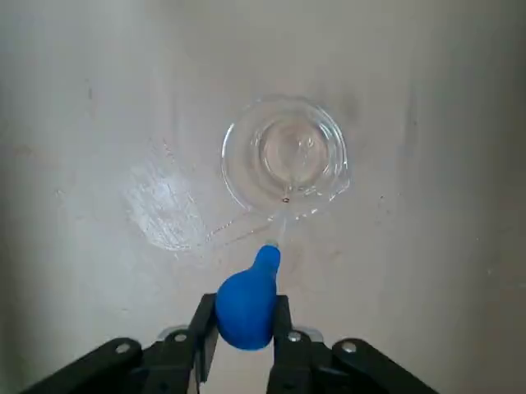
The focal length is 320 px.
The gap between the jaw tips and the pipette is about 0.9 inches.
